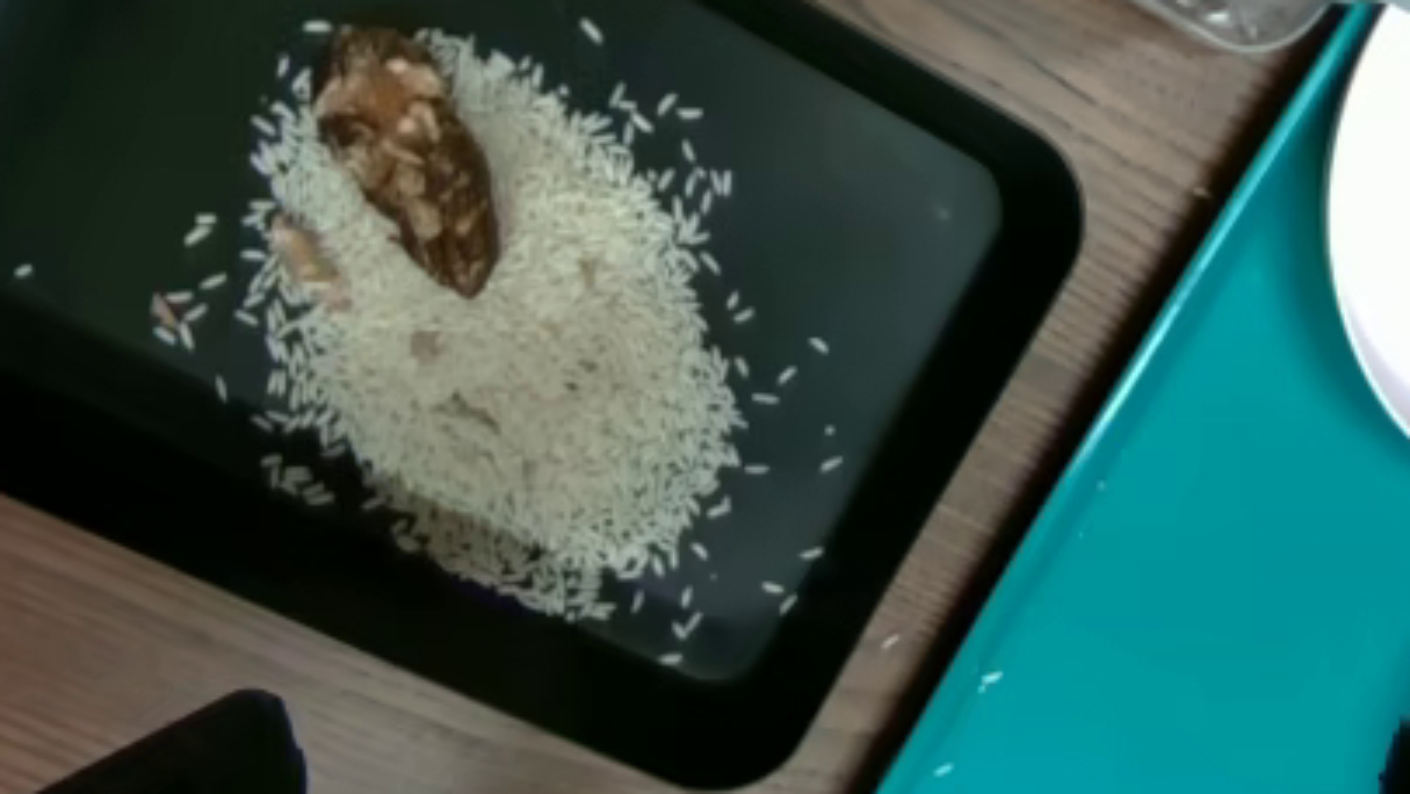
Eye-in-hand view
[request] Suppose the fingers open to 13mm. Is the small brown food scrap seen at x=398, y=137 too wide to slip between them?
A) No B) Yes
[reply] B) Yes
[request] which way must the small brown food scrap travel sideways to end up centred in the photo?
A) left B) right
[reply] B) right
